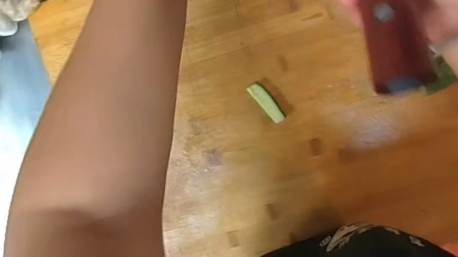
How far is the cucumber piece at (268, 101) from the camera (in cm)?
41.5
